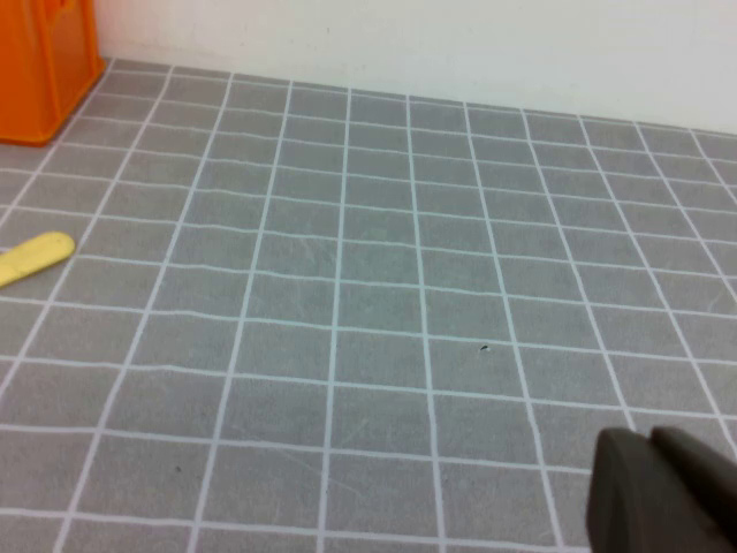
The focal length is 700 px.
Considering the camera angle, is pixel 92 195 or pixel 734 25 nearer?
pixel 92 195

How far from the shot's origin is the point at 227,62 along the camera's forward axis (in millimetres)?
634

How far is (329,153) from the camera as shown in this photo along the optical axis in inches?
21.72

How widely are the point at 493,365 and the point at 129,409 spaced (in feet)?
0.634

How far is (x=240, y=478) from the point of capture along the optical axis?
12.51 inches

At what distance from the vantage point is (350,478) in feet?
1.066

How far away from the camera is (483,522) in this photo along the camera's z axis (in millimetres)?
317

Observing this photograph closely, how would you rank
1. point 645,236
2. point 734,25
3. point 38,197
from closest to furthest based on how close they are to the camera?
1. point 38,197
2. point 645,236
3. point 734,25

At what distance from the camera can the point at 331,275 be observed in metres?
0.434

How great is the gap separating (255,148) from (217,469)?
29.5 cm

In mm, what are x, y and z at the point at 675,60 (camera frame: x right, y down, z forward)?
(276, -206, 629)

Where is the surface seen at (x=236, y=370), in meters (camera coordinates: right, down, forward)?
(-0.068, 0.041, 0.365)

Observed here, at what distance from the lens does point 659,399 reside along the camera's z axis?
0.388m

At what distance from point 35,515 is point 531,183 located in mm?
415

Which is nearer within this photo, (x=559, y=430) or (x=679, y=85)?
(x=559, y=430)

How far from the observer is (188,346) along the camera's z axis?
1.228ft

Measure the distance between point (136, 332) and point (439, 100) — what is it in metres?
0.387

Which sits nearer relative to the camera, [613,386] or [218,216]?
[613,386]

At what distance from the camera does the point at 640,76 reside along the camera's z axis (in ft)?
2.097

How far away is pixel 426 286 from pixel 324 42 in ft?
0.968

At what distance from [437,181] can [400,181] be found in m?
0.030

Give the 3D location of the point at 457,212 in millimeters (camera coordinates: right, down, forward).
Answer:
(67, -58, 509)

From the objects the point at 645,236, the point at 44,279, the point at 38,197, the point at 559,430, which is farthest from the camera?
the point at 645,236
